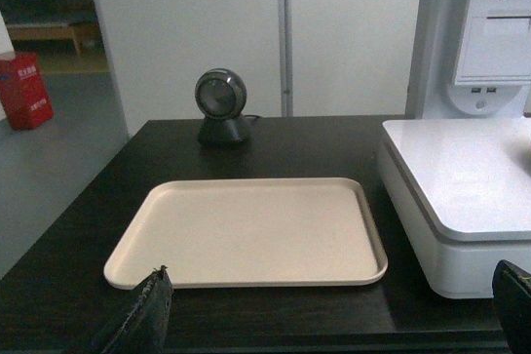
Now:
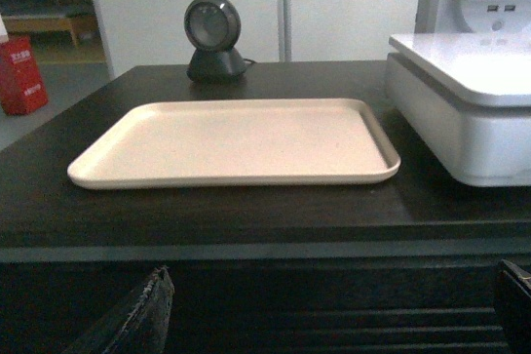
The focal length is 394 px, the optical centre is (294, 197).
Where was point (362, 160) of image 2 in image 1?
[355, 258]
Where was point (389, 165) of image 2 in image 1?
[378, 267]
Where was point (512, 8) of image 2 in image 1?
[494, 90]
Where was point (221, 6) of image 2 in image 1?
[228, 80]
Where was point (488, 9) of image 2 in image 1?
[472, 90]
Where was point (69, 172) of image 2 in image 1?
[105, 272]
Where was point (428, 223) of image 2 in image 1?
[407, 332]
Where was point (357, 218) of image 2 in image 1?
[349, 325]
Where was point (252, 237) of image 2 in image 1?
[262, 342]
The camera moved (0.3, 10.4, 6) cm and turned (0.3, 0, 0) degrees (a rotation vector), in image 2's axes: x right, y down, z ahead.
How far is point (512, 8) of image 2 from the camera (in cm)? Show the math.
Same point in image 1: (494, 90)
Lens distortion: small
With the camera's turn undone = (494, 90) rotated by (-0.3, 0, 0) degrees = (494, 92)
Shift in y = 92 − 8 = 84 px
Pixels from centre = 92 − 197 = -105 px
Depth = (focal length × move down − pixels from centre × move ahead) / shift = (394 × 10.4 − (-105) × 6) / 84 = (4097.6 − (-630)) / 84 = 4727.6 / 84 = 56.3 cm
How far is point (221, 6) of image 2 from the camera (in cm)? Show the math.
Same point in image 1: (228, 80)
Lens distortion: small
With the camera's turn undone = (228, 80) rotated by (-0.3, 0, 0) degrees = (228, 82)
Shift in y = 82 − 6 = 76 px
Pixels from centre = 82 − 197 = -115 px
Depth = (focal length × move down − pixels from centre × move ahead) / shift = (394 × 10.4 − (-115) × 6) / 76 = (4097.6 − (-690)) / 76 = 4787.6 / 76 = 63.0 cm
